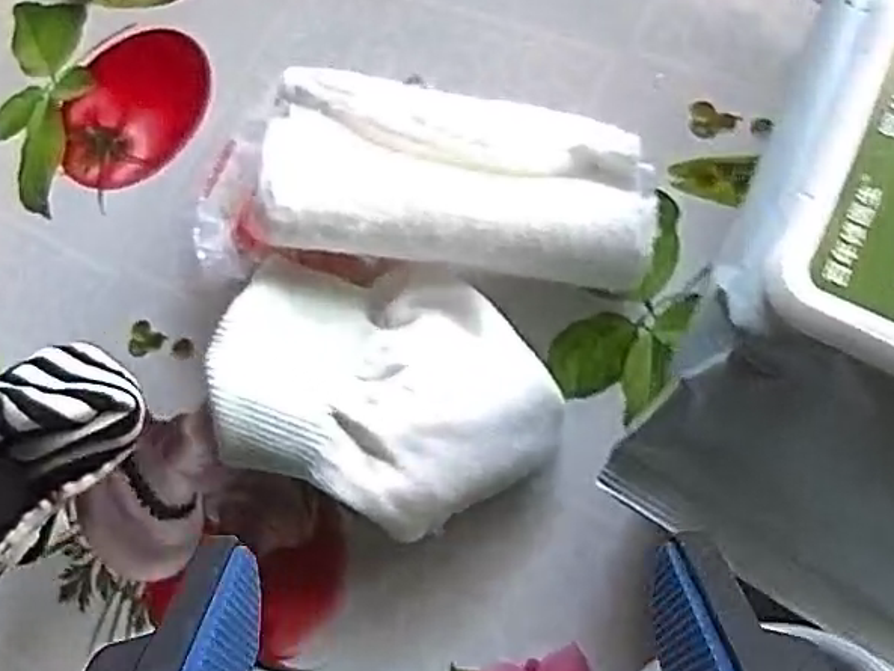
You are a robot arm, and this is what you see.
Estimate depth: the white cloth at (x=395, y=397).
22.2 centimeters
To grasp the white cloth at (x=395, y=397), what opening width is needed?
6.4 centimeters
